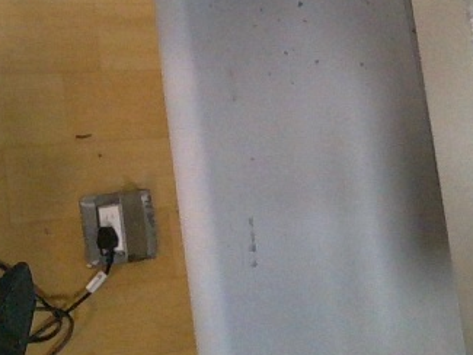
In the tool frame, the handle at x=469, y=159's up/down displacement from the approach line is 2.3 cm up.
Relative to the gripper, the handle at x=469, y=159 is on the right.
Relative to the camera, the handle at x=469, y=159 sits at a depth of 9.0 cm.
